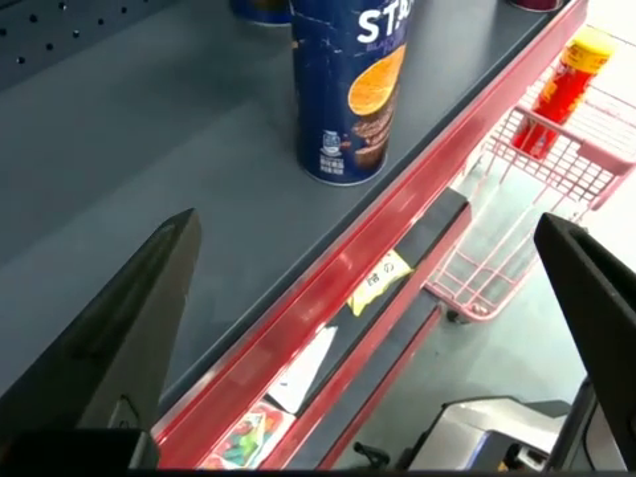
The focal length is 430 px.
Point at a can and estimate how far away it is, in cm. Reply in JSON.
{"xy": [349, 32], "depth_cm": 21.8}
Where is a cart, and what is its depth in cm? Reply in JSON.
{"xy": [587, 153], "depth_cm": 67.1}
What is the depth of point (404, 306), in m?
0.763
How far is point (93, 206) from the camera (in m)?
0.294
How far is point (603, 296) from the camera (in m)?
0.097
